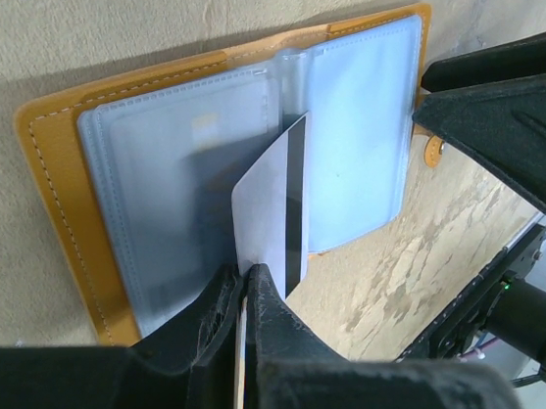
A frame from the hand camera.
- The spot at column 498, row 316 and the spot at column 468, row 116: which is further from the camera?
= spot at column 498, row 316
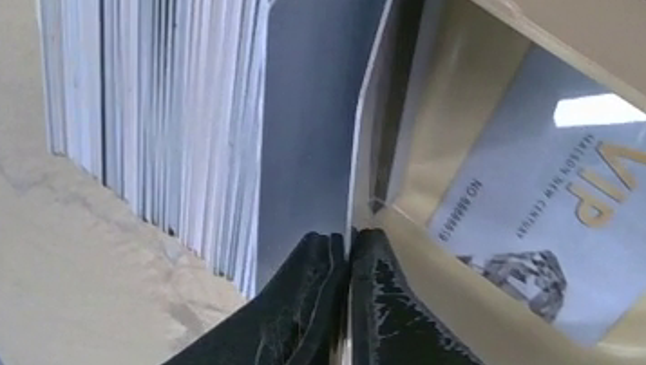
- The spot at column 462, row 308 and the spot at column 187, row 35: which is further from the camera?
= spot at column 462, row 308
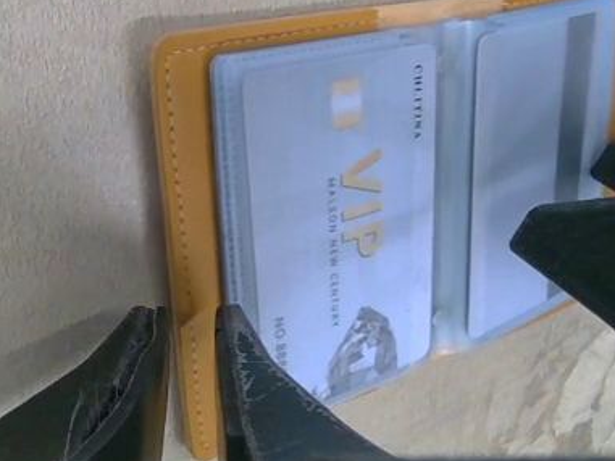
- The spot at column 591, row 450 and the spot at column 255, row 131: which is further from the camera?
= spot at column 591, row 450
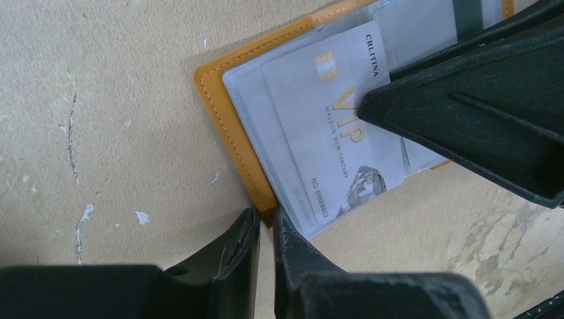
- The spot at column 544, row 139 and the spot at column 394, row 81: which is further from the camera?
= spot at column 394, row 81
